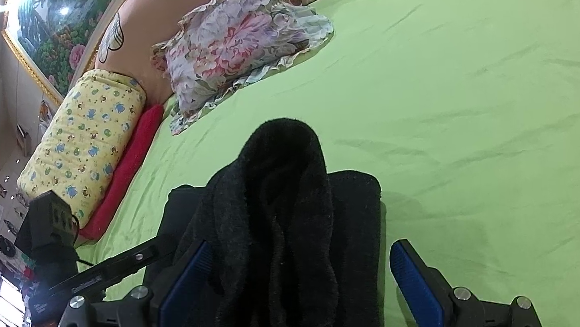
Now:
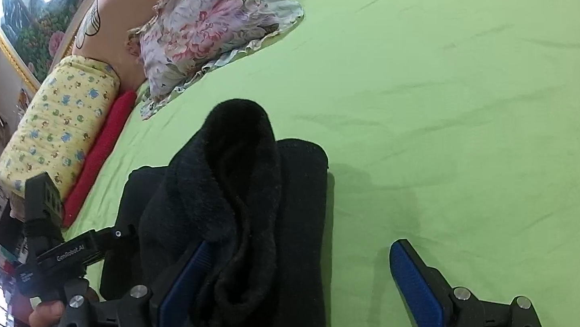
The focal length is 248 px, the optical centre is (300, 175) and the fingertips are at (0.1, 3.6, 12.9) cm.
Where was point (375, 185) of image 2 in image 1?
[424, 212]
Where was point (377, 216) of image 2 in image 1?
[426, 241]
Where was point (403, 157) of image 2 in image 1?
[449, 187]
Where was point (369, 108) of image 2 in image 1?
[412, 136]
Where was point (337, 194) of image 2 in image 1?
[388, 222]
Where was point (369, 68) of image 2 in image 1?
[408, 93]
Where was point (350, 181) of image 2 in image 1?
[400, 209]
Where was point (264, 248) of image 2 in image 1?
[323, 278]
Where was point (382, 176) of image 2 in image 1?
[431, 204]
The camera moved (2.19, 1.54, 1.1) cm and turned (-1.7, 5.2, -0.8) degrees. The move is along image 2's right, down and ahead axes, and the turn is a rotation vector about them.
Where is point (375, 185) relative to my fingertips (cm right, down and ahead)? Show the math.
Match in image 1: (424, 212)
Lens distortion: too large to triangulate
Depth ≈ 14.1 cm
Right of the camera = (x - centre x) × depth / focal length = (375 - 300) × 14.1 / 248 = 4.3 cm
Down from the camera = (y - centre y) × depth / focal length = (185 - 175) × 14.1 / 248 = 0.6 cm
Offset = (right, down, depth) - fingertips = (4.3, 0.6, 14.1) - (0.1, 3.6, 12.9) = (4.2, -3.0, 1.2) cm
Would the fingertips close on that exact spot? no
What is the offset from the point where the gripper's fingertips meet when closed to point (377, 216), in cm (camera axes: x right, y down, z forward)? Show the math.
Match in image 1: (426, 241)
Lens distortion: too large to triangulate
Depth ≈ 13.0 cm
Right of the camera ≈ 4.2 cm
Down from the camera ≈ 2.2 cm
Offset = (right, down, depth) - fingertips = (4.2, 2.2, 13.0) - (0.1, 3.6, 12.9) = (4.1, -1.4, 0.1) cm
Would the fingertips close on that exact spot? maybe
